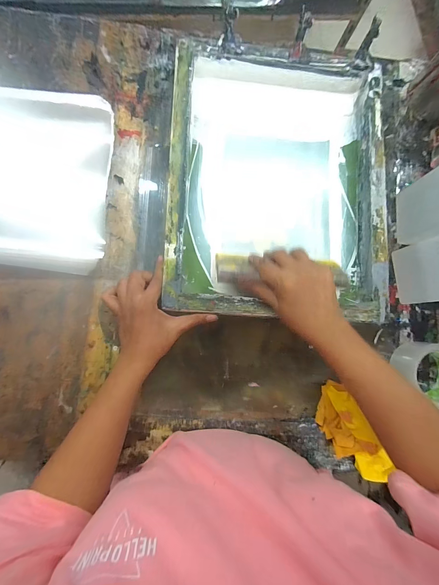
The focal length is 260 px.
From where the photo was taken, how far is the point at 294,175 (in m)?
0.471

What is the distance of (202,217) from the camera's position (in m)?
0.449

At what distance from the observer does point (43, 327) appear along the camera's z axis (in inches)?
16.30

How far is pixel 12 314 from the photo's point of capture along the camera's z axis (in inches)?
16.30

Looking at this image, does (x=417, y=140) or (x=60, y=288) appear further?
(x=417, y=140)

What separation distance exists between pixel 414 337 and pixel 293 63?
50.9 centimetres

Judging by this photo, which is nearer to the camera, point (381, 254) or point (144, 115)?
point (381, 254)

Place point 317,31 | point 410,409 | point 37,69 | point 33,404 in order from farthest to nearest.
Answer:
point 317,31 → point 37,69 → point 33,404 → point 410,409

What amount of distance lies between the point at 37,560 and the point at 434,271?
0.566 metres

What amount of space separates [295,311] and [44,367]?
1.274 feet

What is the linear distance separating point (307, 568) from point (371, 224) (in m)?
0.434

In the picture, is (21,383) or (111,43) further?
(111,43)

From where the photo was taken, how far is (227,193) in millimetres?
462

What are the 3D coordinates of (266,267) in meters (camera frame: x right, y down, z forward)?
(0.065, -0.035, 0.361)

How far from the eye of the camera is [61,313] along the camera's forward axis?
41.7 centimetres

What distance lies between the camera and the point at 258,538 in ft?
0.684

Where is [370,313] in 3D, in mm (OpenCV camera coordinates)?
(237, 34, 412)

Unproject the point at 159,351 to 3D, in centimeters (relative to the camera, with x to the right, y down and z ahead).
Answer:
(-8.8, 8.7, 38.9)

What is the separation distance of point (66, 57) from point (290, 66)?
39.2cm

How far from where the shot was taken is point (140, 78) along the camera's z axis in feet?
1.541

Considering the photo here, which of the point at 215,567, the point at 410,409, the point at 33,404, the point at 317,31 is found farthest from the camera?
the point at 317,31

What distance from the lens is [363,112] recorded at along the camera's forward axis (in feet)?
1.495

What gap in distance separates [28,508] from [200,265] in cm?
36.9
